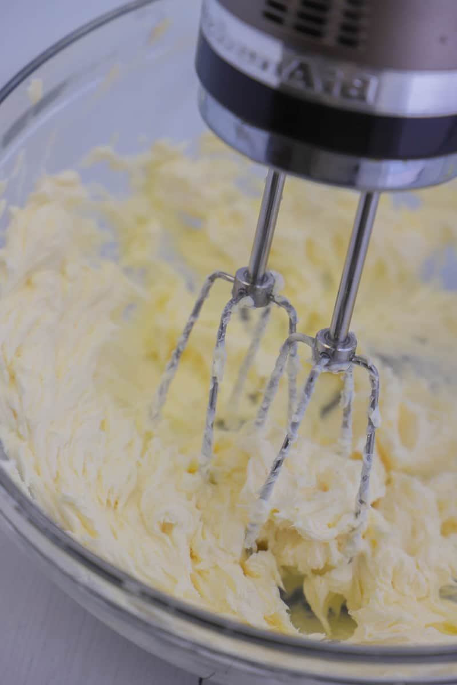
Q: Depth estimate for the beater wire loop located at column 184, row 342, please. Measure in cm. Answer in JSON.
A: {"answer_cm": 51.0}
Q: The point at column 349, row 155 is how far from the camera? Measure in cm. Answer in JSON.
A: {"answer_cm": 34.2}
Q: How much distance separates the camera from the point at column 55, row 361? Measure in cm. Answer in JSON.
A: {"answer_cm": 51.4}
Q: How do the point at column 107, row 298 and the point at column 247, row 285 compare, which is closer to the camera? Answer in JSON.
A: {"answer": "point at column 247, row 285"}
Q: Estimate the true distance between the beater wire loop located at column 184, row 342 and the point at column 107, row 298. Measure in cm. Answer in JSON.
A: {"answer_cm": 6.1}
